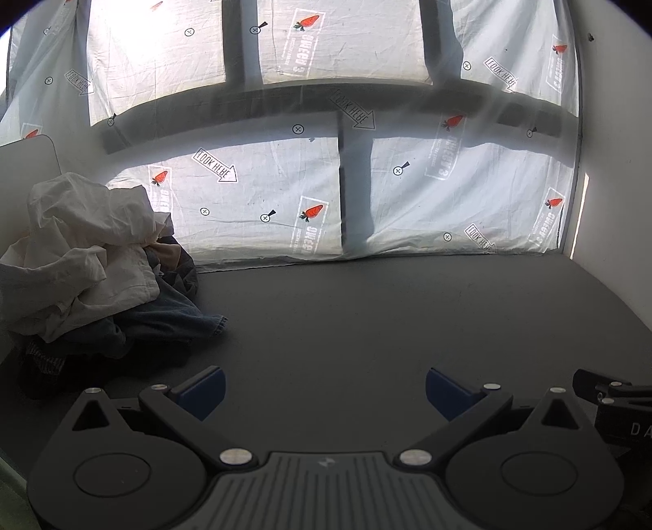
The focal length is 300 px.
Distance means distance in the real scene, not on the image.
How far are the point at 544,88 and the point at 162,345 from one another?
1.294 metres

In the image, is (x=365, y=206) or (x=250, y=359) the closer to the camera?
(x=250, y=359)

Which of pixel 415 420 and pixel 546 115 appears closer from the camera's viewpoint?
pixel 415 420

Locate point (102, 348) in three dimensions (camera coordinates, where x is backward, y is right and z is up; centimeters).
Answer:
(-48.3, -44.5, -10.4)

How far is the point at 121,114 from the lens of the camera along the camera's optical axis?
0.631m

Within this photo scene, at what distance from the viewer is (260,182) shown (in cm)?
80.8

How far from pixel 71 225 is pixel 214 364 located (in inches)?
16.45

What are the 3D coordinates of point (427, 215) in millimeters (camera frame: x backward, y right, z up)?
(-885, 320, 252)

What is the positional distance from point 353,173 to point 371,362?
521mm

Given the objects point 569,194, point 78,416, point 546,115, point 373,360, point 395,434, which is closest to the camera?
point 78,416

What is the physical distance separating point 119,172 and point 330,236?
0.713 meters

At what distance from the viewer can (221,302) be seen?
759mm

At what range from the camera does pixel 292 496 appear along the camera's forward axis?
4.9 centimetres

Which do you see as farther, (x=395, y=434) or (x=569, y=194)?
(x=569, y=194)

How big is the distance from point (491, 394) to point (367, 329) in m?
0.553

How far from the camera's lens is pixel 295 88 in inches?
25.79

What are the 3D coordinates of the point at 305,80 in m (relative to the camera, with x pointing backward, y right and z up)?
(-0.647, -0.050, 0.567)

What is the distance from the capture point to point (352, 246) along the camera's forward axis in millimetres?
910

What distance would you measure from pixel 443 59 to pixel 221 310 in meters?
0.916

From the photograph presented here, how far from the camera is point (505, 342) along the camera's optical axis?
1.858ft

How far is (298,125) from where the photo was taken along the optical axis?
0.713 m

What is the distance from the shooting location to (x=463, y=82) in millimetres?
630

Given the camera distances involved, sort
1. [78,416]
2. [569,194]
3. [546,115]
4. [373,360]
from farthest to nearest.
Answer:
[569,194] > [546,115] > [373,360] > [78,416]
